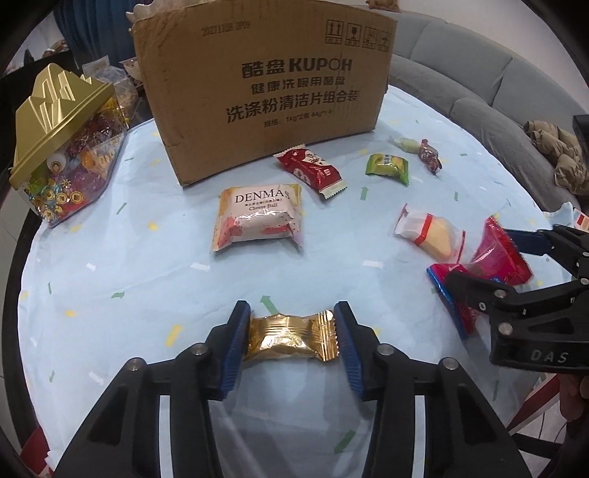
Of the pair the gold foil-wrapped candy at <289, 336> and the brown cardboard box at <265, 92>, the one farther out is the brown cardboard box.
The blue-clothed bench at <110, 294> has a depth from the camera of 12.5 cm.
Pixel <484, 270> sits 9.8 cm from the camera.
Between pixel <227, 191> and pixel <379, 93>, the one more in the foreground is pixel <227, 191>.
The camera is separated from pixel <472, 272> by 10.6 cm.
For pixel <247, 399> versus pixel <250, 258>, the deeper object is pixel <250, 258>.
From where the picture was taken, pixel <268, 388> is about 10.1 cm away.
